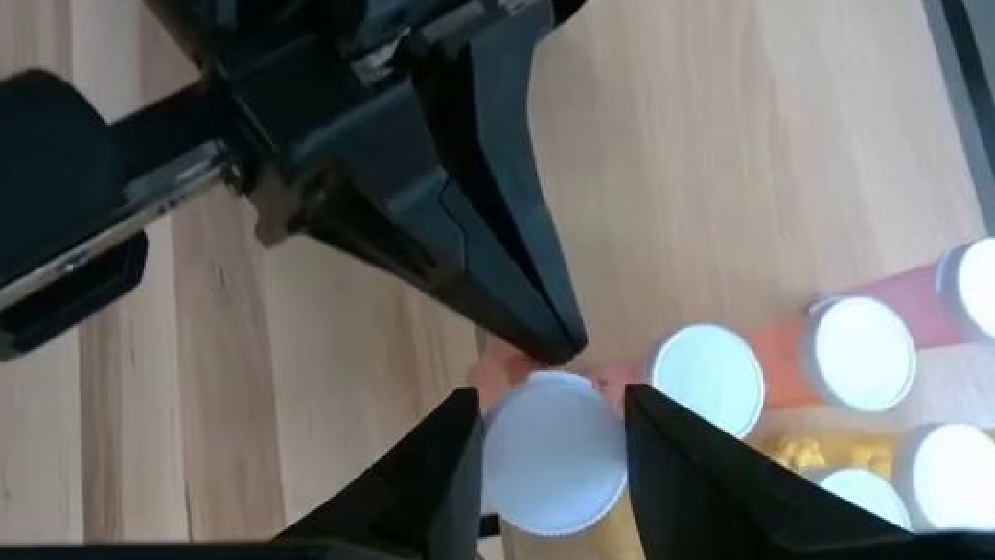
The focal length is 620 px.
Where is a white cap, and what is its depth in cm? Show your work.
Location: (556, 442)
Endpoints: (555, 373), (555, 536)
Apparent span = 536 − 373 = 163 px
True span ≈ 2.9 cm
Distance from the camera = focal length × true span / apparent span = 620 × 2.9 / 163 = 11.0 cm
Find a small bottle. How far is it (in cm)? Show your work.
Location: (838, 353)
Endpoints: (831, 300), (831, 405)
Apparent span = 405 − 300 = 105 px
True span ≈ 2.4 cm
Distance from the camera = focal length × true span / apparent span = 620 × 2.4 / 105 = 14.2 cm
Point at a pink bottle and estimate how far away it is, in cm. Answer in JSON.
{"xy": [971, 296], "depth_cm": 14.9}
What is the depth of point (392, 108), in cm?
11.6
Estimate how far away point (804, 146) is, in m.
0.22
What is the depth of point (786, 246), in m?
0.21
